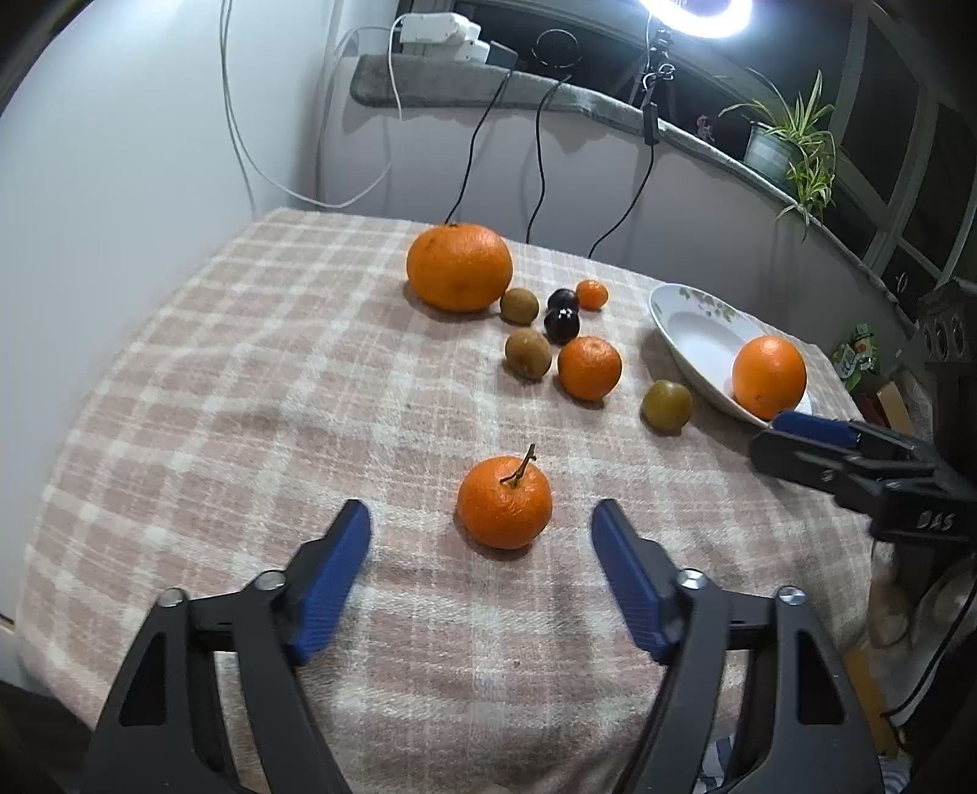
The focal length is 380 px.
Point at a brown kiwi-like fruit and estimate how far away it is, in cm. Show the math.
Location: (527, 349)
Edges: (509, 335), (547, 372)
Size in the image = √((547 − 509)² + (372 − 335)²) = 53 px
Real size ≈ 3.0 cm
Distance from the camera = focal length × real size / size in the image = 380 × 3.0 / 53 = 21.5 cm
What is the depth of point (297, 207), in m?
0.424
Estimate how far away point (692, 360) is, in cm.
27.7
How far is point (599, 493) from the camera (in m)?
0.176
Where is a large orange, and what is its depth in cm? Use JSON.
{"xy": [459, 265], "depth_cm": 22.4}
